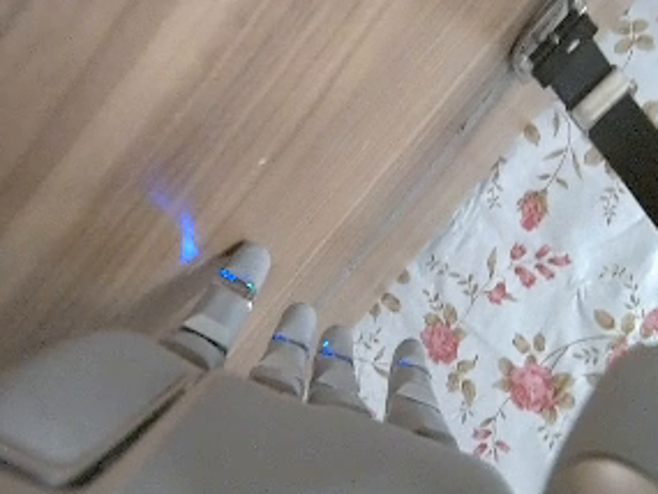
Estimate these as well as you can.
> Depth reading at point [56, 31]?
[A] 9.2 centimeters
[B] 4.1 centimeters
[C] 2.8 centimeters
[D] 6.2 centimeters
A
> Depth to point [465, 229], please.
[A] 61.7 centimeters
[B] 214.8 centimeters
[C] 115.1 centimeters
A
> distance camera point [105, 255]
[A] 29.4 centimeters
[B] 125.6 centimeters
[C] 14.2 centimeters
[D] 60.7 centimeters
C
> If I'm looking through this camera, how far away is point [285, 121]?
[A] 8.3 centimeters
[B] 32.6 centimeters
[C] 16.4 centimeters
C
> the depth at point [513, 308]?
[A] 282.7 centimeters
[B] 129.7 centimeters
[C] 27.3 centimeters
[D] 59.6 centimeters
D
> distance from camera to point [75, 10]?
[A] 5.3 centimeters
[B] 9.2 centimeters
B
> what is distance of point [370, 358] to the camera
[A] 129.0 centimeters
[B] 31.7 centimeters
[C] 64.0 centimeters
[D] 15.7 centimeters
C
